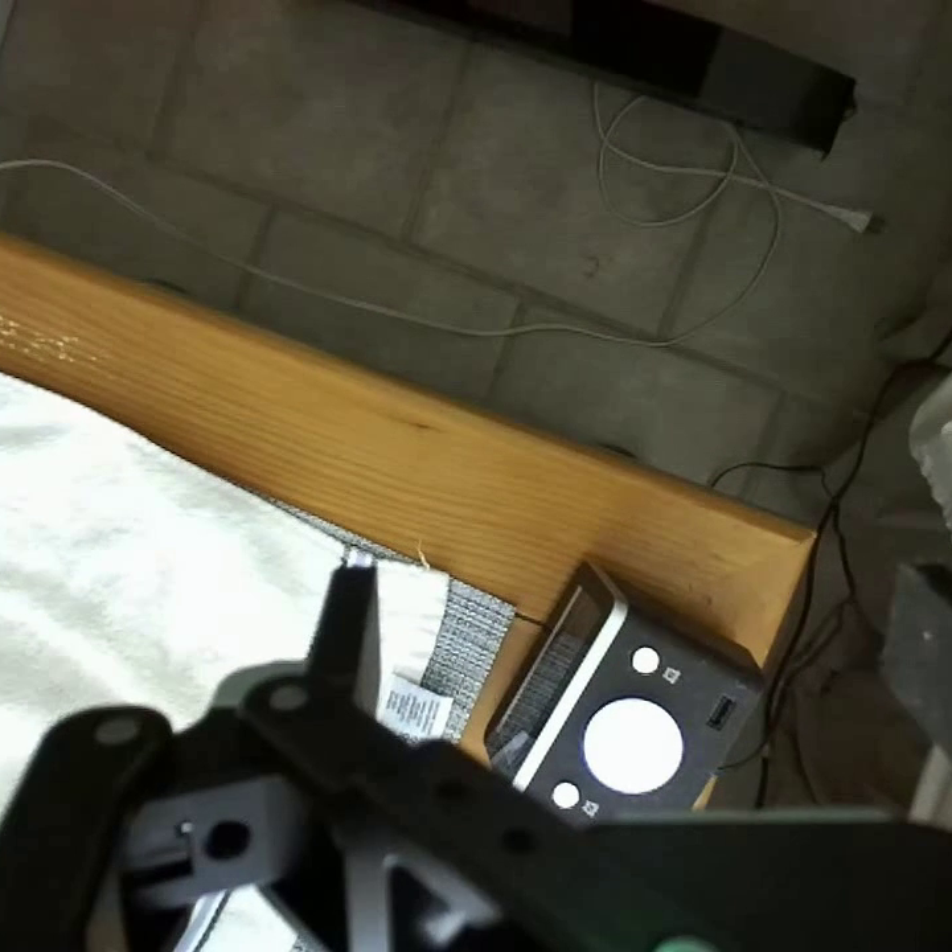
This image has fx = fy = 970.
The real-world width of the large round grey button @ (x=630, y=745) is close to 0.040 meters.
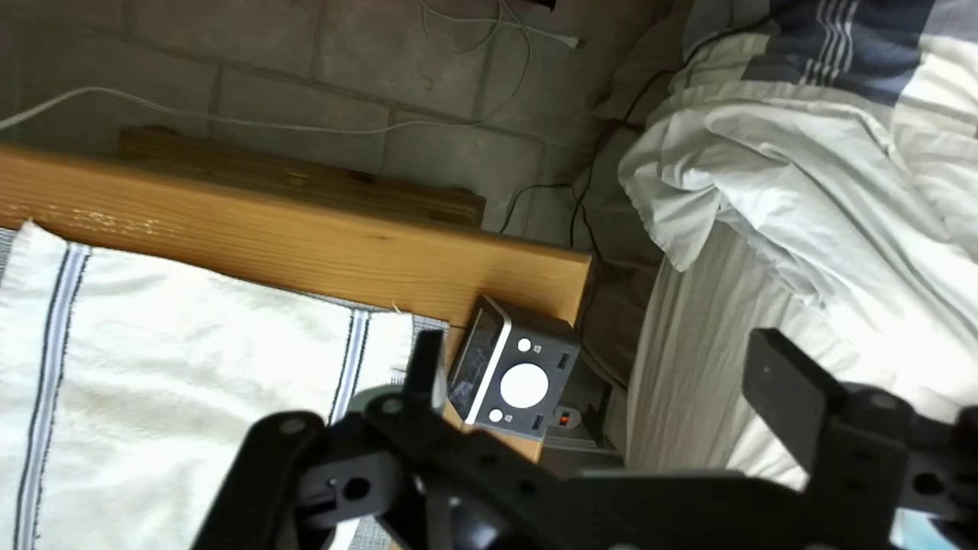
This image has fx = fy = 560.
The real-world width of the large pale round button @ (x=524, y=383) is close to 0.039 meters.
